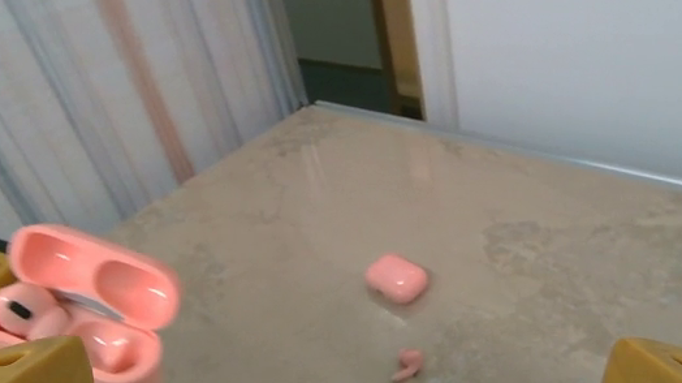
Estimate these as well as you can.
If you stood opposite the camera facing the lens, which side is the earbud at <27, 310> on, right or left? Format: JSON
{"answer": "right"}

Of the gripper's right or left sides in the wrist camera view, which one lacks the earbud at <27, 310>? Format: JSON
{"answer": "right"}

